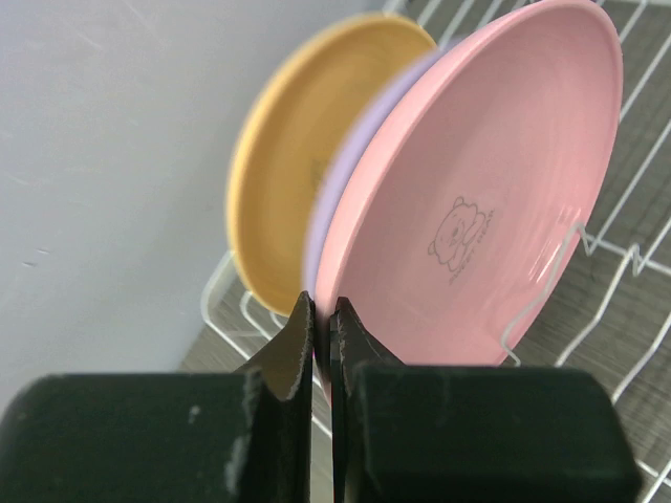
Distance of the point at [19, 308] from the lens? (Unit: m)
0.315 m
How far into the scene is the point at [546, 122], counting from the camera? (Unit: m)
0.176 m
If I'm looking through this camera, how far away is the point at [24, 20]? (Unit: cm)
24.2 cm
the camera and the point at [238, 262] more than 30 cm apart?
no
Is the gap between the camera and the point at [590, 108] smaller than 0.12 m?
no
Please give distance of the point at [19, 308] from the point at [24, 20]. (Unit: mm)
204 mm
